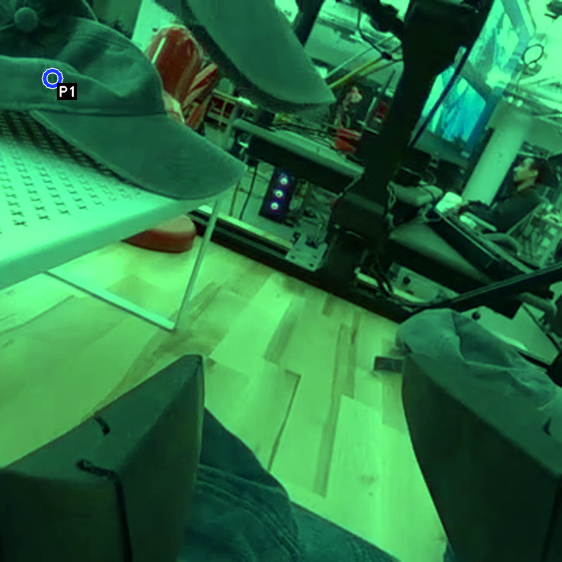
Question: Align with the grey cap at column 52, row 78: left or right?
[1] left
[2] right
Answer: 1

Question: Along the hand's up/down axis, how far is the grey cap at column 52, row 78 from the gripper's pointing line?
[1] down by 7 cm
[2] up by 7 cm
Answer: 2

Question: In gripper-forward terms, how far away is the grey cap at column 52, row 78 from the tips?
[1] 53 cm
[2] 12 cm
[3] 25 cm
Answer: 3

